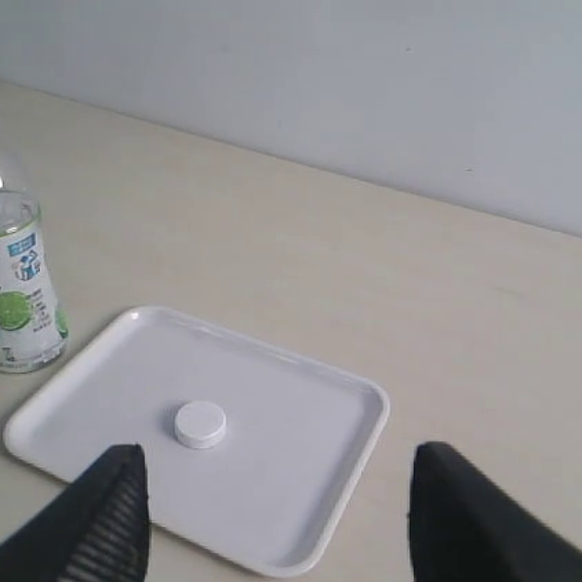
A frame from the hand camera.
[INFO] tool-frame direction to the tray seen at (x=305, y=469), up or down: Down.
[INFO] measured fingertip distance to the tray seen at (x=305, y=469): 41 cm.
